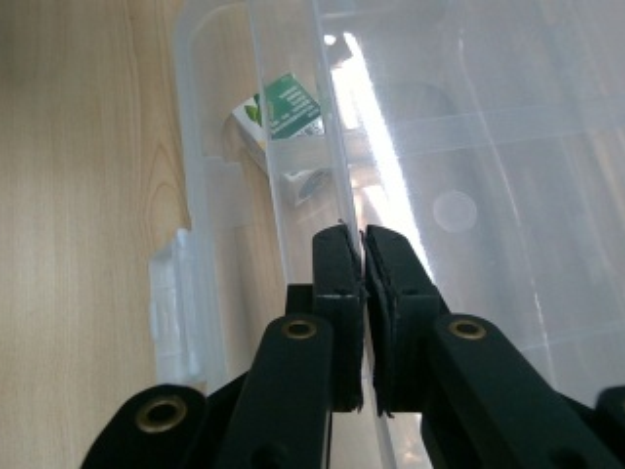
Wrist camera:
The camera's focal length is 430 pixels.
**Question:** Check whether the distance from the camera to the point at (333, 251) is below 4 cm. (yes/no)
**Answer:** no

**Question:** quick q: the point at (59, 24) under 24 cm from the cam? (yes/no)
**Answer:** no

**Question:** From the point at (92, 202), how far is the point at (333, 251)? Reply in plain English.
**Answer:** The point at (92, 202) and the point at (333, 251) sit about 24.6 cm from each other.

**Question:** Please tell me the depth of the point at (567, 34) as seen from the camera. Reply in plain English.
**Answer:** Measured from the camera, the point at (567, 34) is 20.4 cm away.

**Question:** How far does the camera sit from the point at (452, 126)? Reply in plain English.
**Answer:** Looking through the camera, the point at (452, 126) is about 19.7 cm away.

**Question:** camera to the point at (69, 321) distance pls
Reply in plain English.
**Answer:** The distance from the camera to the point at (69, 321) is 26.6 cm.

